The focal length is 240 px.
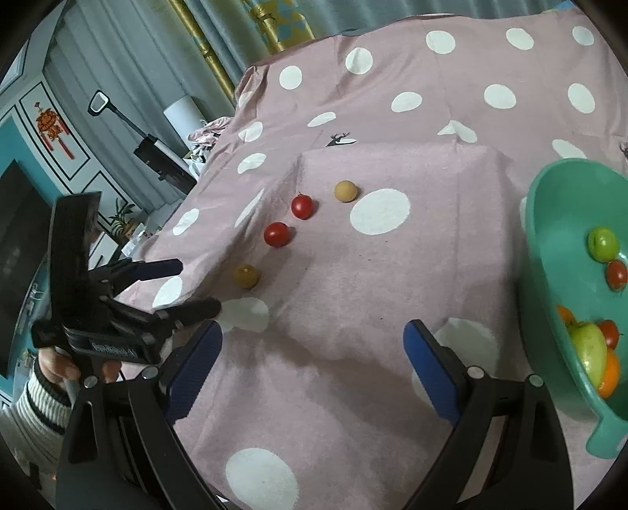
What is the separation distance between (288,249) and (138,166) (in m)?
2.133

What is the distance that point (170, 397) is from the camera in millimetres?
59

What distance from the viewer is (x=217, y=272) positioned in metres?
0.264

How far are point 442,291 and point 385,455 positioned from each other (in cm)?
12.4

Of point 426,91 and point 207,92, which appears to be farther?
point 207,92

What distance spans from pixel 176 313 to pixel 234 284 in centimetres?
13.0

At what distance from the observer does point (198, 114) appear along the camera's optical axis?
0.972 m

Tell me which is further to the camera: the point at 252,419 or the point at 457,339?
the point at 252,419

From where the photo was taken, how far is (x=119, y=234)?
173.7cm

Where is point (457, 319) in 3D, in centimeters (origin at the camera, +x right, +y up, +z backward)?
(9.4, -4.2, -13.6)

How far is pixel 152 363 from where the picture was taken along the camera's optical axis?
106mm

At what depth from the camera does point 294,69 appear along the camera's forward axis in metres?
0.489

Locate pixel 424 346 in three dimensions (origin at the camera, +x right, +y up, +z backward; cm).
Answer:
(4.5, -3.7, -8.8)

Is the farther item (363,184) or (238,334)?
(363,184)

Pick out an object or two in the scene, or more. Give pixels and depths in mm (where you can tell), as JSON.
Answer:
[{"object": "striped sleeve", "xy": [35, 396]}, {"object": "green bowl", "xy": [557, 220]}, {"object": "cloth", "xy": [392, 275], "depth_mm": 202}]

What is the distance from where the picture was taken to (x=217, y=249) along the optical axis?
32.5 cm

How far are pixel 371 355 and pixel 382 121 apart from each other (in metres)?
0.409

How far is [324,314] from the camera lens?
0.207 m
